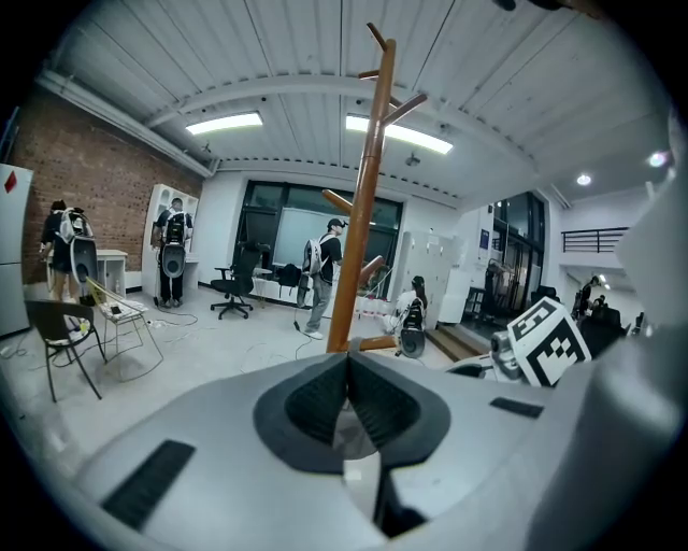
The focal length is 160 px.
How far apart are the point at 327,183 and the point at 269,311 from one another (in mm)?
2567

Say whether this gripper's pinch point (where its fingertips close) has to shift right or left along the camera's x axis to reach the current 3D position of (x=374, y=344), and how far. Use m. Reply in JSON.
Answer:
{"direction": "right", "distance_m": 0.035}

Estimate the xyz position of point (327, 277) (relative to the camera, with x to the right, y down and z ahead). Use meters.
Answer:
(-0.184, 0.035, 1.859)

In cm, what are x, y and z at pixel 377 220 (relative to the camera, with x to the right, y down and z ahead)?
(69.6, -108.9, 314.0)

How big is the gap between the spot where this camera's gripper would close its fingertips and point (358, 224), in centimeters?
17.6

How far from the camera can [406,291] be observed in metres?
2.669

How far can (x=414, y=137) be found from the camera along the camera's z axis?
1.257 meters

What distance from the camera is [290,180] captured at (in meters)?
2.895

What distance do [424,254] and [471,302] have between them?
1.840 metres

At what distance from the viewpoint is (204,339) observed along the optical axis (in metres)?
1.303

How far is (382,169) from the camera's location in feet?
8.206

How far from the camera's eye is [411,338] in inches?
80.33

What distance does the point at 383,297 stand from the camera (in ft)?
10.699

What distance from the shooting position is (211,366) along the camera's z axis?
3.334ft

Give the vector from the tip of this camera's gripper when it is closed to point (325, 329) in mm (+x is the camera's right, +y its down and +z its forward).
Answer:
(-272, 761, 2180)

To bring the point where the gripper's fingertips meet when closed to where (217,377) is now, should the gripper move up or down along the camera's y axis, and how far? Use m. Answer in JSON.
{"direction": "down", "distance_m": 0.741}

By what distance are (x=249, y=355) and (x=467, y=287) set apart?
134.04 inches

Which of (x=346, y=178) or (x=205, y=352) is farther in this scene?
(x=346, y=178)

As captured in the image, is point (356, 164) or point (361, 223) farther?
point (356, 164)

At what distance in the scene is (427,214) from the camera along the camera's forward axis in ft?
9.433

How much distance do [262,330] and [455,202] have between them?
4040 millimetres

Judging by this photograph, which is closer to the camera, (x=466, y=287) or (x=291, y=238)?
(x=466, y=287)

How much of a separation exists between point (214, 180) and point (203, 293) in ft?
7.668

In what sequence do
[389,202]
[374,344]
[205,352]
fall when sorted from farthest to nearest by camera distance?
[389,202] > [205,352] > [374,344]

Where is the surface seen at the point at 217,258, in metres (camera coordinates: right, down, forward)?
(-2.475, -0.302, 2.733)

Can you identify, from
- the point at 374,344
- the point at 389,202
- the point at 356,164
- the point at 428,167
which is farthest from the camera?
the point at 389,202

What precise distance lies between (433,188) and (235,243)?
4.167m
